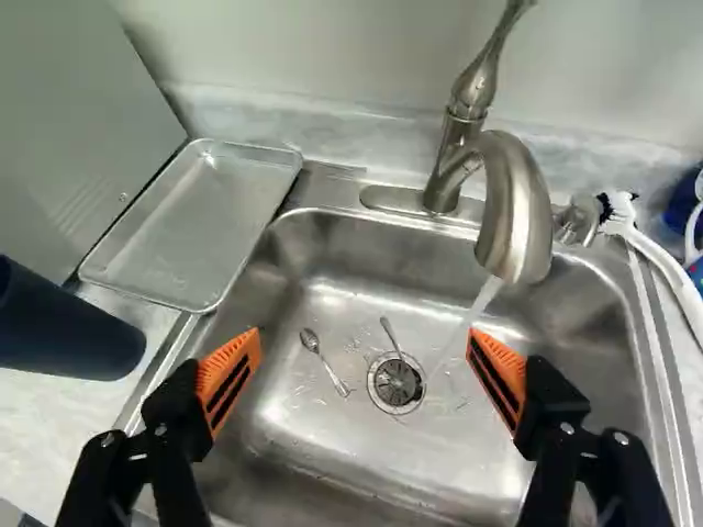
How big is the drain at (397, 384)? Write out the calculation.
Actual size ≈ 11.0 cm
Endpoints: (374, 362), (417, 404)
Apparent size = √((417 − 374)² + (404 − 362)²) = 60 px
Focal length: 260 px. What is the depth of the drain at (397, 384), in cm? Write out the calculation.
Depth = focal length × actual size ÷ apparent size = 260 × 11.0 ÷ 60 = 47.7 cm
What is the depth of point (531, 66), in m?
0.33
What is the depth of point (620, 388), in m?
0.32
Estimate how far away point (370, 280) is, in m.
0.55
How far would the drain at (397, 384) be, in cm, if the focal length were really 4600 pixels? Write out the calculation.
Depth = focal length × actual size ÷ apparent size = 4600 × 11.0 ÷ 60 = 843.3 cm
